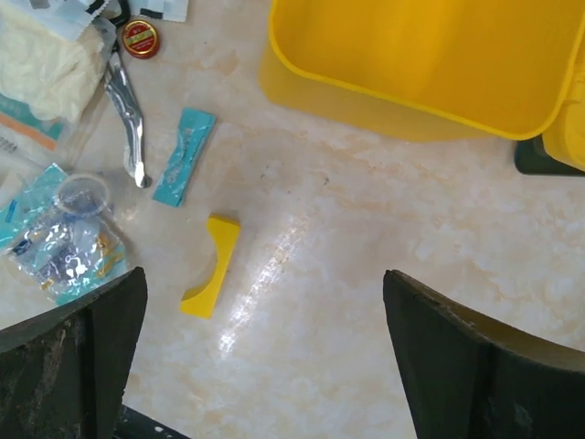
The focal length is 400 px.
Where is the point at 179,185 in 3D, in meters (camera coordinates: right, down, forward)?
(-0.086, -0.026, 0.296)

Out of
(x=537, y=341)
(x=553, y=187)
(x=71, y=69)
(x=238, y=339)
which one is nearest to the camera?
(x=537, y=341)

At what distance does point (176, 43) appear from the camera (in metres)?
0.289

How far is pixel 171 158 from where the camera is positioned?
0.296 meters

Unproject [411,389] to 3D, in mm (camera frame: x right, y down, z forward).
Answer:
(36, 51, 120)

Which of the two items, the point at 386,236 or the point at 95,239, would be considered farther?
the point at 386,236

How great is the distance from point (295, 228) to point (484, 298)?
0.186 meters

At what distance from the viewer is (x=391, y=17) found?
0.310m

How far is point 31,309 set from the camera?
29.6 centimetres

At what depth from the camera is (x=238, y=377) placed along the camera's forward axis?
1.088ft

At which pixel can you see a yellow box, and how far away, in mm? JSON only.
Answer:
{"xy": [436, 64], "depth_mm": 319}

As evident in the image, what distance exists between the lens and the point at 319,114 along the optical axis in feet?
0.998

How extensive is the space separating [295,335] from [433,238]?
144 mm

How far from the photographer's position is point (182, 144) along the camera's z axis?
0.962 ft

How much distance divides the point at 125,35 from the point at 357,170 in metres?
0.202

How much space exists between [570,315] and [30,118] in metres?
0.491

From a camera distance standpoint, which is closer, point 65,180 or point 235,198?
point 65,180

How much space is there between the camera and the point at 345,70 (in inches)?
12.17
